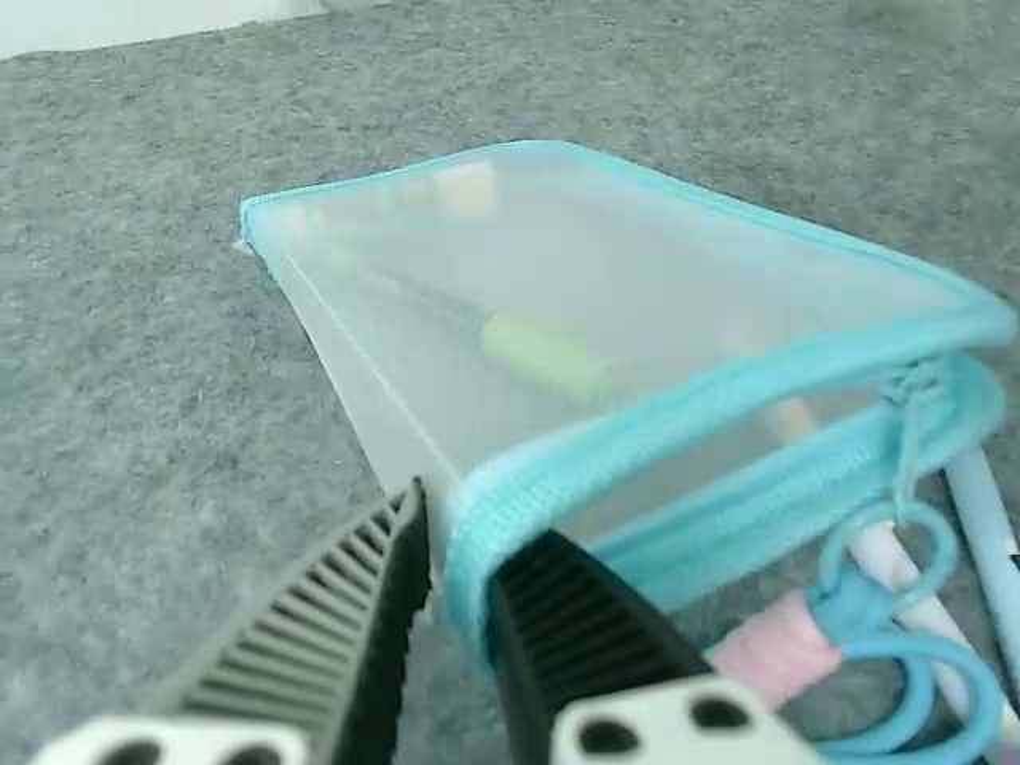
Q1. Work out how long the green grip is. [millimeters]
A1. Approximately 39 mm.

